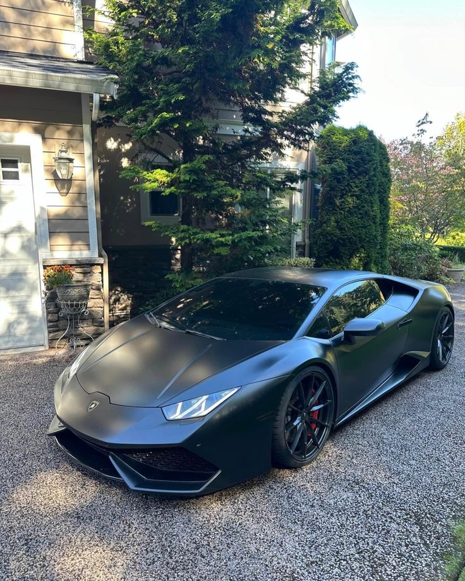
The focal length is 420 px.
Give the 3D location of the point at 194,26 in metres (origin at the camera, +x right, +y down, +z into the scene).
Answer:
(-0.42, -2.92, 4.62)

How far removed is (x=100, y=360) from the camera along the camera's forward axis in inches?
108

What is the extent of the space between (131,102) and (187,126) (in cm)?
88

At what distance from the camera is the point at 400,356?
361 centimetres

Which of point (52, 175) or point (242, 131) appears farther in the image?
point (242, 131)

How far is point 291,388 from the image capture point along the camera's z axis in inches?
95.4

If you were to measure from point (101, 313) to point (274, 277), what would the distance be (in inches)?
112

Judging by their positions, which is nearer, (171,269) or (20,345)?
(20,345)

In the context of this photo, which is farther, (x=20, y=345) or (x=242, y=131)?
(x=242, y=131)

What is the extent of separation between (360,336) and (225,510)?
152 centimetres

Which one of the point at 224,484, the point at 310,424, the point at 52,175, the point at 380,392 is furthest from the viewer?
the point at 52,175

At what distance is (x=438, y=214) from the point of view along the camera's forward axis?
12195 mm

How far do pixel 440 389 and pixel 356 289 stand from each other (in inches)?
54.8

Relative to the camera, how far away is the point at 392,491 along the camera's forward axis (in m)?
2.39

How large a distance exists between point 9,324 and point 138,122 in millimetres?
3039

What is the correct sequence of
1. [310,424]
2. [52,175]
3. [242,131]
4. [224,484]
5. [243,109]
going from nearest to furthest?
[224,484], [310,424], [52,175], [243,109], [242,131]

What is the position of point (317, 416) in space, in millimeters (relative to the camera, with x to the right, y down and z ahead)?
(547, 812, 2693)

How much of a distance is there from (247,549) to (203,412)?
649 mm

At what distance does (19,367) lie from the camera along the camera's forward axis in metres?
4.50

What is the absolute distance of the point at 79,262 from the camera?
16.9 ft

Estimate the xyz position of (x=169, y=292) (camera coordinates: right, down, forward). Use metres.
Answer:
(-0.96, 0.02, 6.34)

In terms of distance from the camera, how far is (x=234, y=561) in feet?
6.09

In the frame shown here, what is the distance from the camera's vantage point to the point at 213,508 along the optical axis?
7.24 ft
